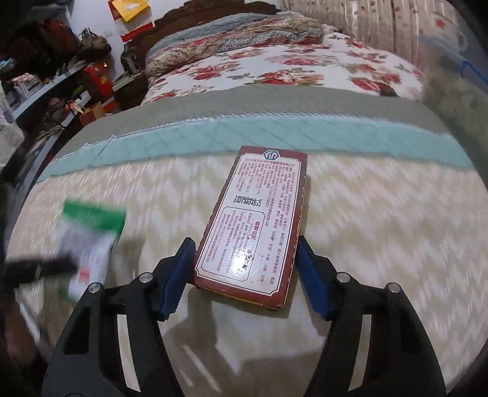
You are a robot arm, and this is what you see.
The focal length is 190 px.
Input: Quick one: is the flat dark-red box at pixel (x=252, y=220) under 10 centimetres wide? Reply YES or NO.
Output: YES
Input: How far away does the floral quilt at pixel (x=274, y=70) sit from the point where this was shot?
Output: 57.8 centimetres
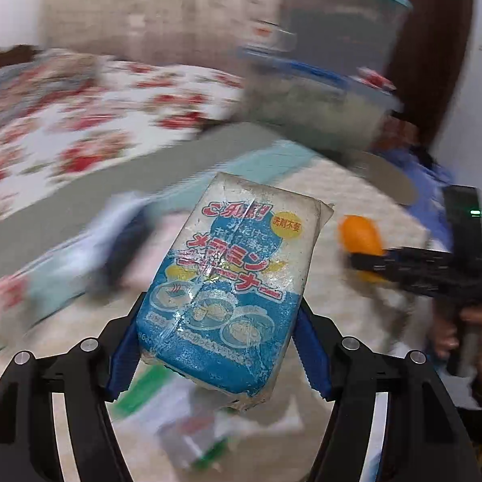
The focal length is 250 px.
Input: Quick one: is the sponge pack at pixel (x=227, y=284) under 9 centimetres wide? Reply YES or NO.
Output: YES
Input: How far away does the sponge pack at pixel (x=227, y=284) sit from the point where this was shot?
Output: 9.7 centimetres
